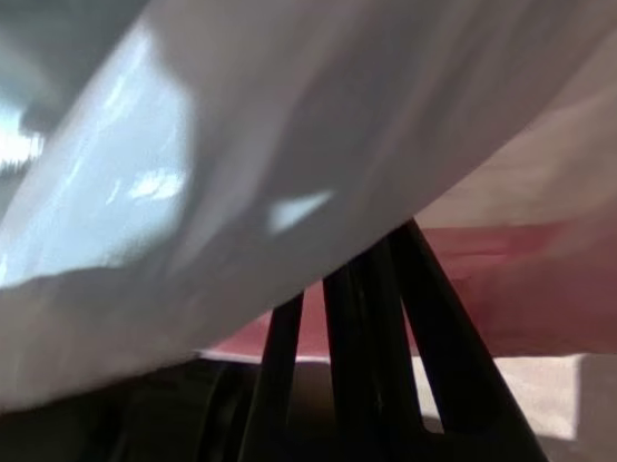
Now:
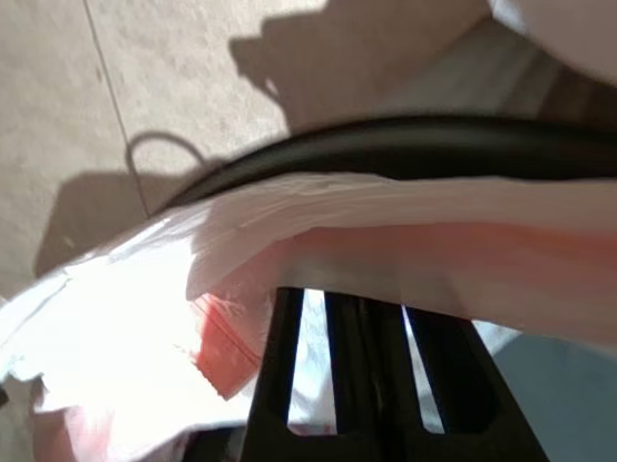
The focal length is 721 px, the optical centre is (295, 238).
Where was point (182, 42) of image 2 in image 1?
out of view
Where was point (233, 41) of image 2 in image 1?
out of view
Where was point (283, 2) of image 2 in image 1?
out of view
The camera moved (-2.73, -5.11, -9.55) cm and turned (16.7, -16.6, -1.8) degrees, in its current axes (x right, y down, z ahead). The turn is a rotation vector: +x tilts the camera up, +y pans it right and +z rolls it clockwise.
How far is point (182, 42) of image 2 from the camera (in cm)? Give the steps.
In image 1: out of view, so can't triangulate
Depth by eye ≈ 47.4 cm
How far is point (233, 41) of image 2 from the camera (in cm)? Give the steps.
In image 1: out of view, so can't triangulate
Depth by eye ≈ 45.6 cm
